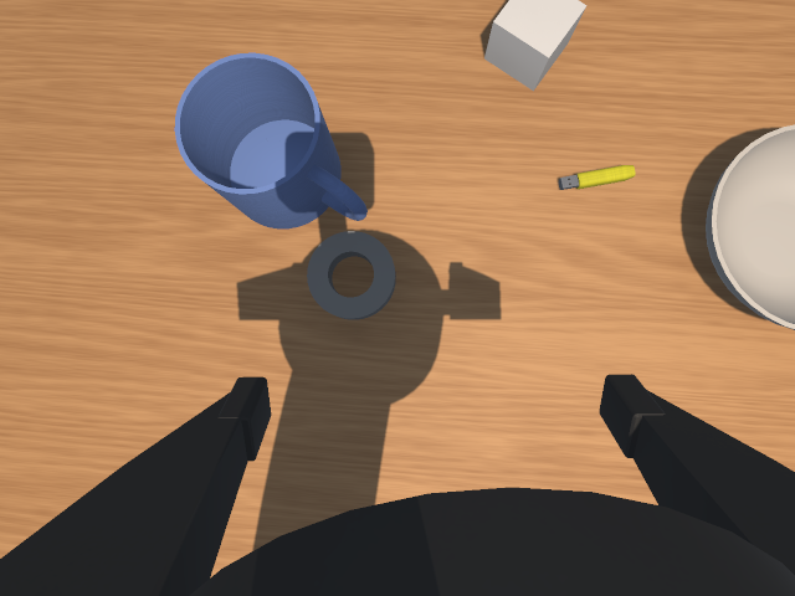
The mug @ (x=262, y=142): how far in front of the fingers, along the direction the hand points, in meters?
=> 0.292 m more.
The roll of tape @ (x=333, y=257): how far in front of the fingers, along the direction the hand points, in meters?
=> 0.233 m more.
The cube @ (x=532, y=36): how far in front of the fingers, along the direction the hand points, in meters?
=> 0.276 m more.
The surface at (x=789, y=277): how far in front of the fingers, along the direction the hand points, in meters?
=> 0.229 m more.
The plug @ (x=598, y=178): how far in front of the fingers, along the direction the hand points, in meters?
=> 0.262 m more.
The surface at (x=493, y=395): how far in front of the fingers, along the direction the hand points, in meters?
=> 0.199 m more.
